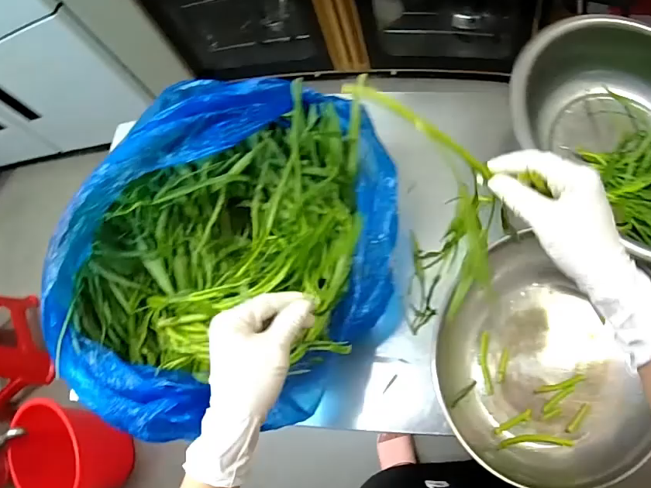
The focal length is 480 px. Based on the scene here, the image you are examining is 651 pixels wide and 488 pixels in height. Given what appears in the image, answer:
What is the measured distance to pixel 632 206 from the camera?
1.715 feet

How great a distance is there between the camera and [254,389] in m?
0.336

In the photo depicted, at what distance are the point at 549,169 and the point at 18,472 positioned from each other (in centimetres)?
158.0

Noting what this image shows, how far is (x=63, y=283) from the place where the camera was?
0.483 m

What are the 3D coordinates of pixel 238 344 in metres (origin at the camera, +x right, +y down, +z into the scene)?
(-0.066, 0.074, 0.349)

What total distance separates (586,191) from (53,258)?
0.501 m

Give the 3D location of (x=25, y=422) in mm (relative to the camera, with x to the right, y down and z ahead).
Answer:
(-921, 473, 1154)

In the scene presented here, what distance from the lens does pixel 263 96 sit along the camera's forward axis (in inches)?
21.42

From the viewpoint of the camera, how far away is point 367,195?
0.524 meters

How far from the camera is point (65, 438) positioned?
1.123 m

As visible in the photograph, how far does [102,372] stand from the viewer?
47.2cm

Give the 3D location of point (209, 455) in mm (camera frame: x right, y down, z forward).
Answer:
(-90, 153, 322)

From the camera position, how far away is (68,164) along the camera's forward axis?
1916 mm

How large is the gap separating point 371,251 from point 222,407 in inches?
9.58

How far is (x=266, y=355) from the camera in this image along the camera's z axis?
1.136 ft
